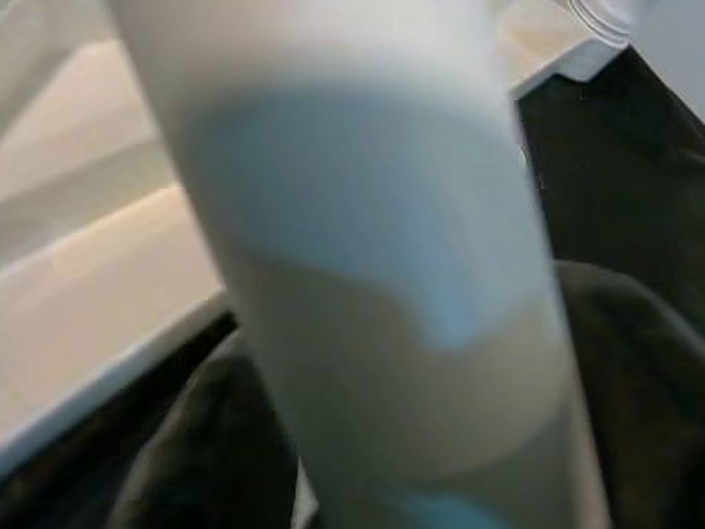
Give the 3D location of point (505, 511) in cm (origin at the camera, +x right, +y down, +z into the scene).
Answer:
(1.7, 2.7, 6.2)

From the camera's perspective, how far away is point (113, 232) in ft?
0.526

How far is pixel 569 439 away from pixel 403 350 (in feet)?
0.080

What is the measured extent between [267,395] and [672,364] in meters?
0.046

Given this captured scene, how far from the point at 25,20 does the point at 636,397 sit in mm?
201

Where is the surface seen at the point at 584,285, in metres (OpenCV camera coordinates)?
(0.029, 0.003, 0.070)

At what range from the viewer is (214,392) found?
0.220 feet

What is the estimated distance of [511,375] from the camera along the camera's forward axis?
0.060 meters

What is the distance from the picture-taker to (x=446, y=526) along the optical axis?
61 millimetres

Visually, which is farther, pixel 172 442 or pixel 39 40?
pixel 39 40

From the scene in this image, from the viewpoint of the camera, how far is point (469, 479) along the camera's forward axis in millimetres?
60

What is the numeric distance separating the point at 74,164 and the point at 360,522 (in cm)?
14.2

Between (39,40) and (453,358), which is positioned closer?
(453,358)

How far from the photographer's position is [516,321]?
6.1 centimetres

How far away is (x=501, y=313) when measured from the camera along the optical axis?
0.060 meters

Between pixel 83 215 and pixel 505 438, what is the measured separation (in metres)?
0.139

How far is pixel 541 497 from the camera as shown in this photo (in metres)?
0.063

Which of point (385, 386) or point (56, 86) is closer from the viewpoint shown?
point (385, 386)

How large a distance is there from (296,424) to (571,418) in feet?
0.106

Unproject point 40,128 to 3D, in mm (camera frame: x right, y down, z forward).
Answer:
(-91, -40, 165)

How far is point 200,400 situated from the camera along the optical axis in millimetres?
67
